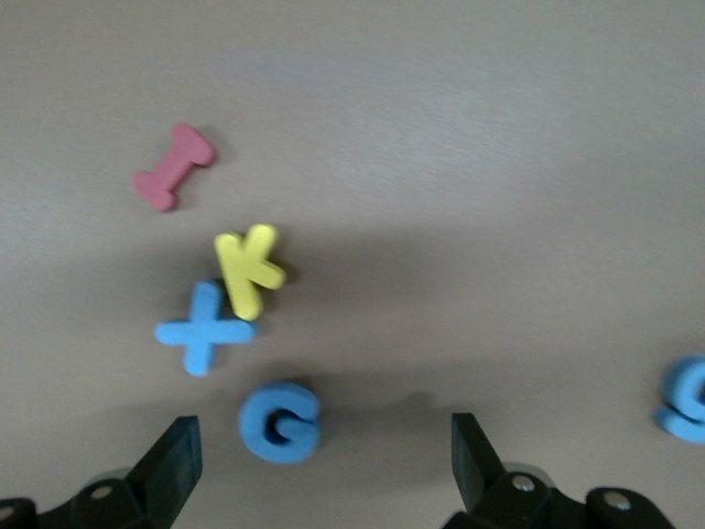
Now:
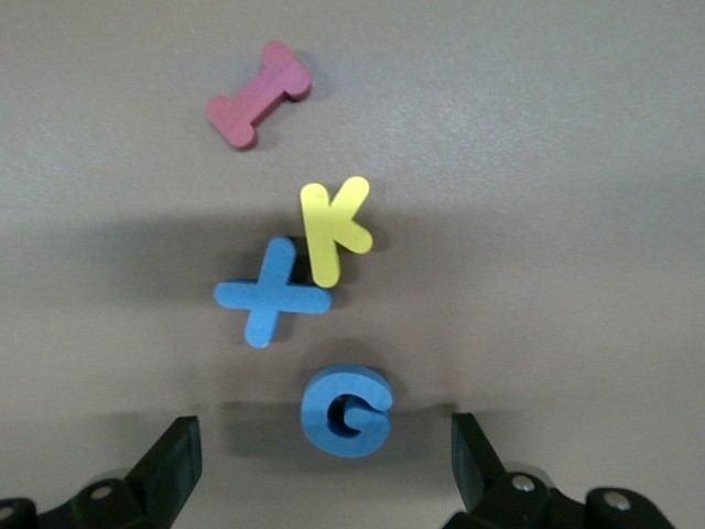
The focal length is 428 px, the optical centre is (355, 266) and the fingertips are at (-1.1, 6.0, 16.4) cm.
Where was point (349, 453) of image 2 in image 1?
[287, 459]
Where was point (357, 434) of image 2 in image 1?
[290, 443]
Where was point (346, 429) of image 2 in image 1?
[281, 438]
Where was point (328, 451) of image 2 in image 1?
[267, 458]
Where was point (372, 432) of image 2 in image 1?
[304, 440]
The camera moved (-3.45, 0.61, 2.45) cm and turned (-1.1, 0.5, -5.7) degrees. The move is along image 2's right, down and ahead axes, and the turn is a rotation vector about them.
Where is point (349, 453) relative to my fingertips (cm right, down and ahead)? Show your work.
Match in image 1: (287, 459)
Lens distortion: small
With the camera's turn undone = (287, 459) rotated by (1.1, -0.5, 5.7) degrees = (265, 442)
Disparity in x = 265 - 349 = -84 px
Pixels from centre = 265 - 355 = -90 px
Depth = (focal length · move right - pixels from centre · move ahead) / disparity = (428 · (-3.45) - (-90) · 2.45) / (-84) = (-1476.6 - (-220.5)) / (-84) = -1256.1 / (-84) = 15.0 cm
Right of the camera = (x - centre x) · depth / focal length = (349 - 355) · 15.0 / 428 = -0.2 cm
Down from the camera = (y - centre y) · depth / focal length = (453 - 266) · 15.0 / 428 = 6.6 cm
From the fingertips = (right, down, depth) - fingertips = (-0.2, 6.6, 15.0) - (-1.1, 6.0, 16.4) = (0.9, 0.6, -1.4) cm
If I closed now, would that point be between the fingertips? yes
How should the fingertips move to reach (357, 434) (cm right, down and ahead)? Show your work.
Match in image 1: (290, 443)
Lens distortion: small
With the camera's turn undone = (290, 443) rotated by (1.1, -0.5, 5.7) degrees = (270, 426)
Disparity in x = 270 - 357 = -87 px
Pixels from centre = 270 - 355 = -85 px
Depth = (focal length · move right - pixels from centre · move ahead) / disparity = (428 · (-3.45) - (-85) · 2.45) / (-87) = (-1476.6 - (-208.25)) / (-87) = -1268.35 / (-87) = 14.6 cm
Right of the camera = (x - centre x) · depth / focal length = (357 - 355) · 14.6 / 428 = 0.1 cm
Down from the camera = (y - centre y) · depth / focal length = (434 - 266) · 14.6 / 428 = 5.7 cm
From the fingertips = (right, down, depth) - fingertips = (0.1, 5.7, 14.6) - (-1.1, 6.0, 16.4) = (1.2, -0.3, -1.8) cm
If I closed now, would that point be between the fingertips? yes
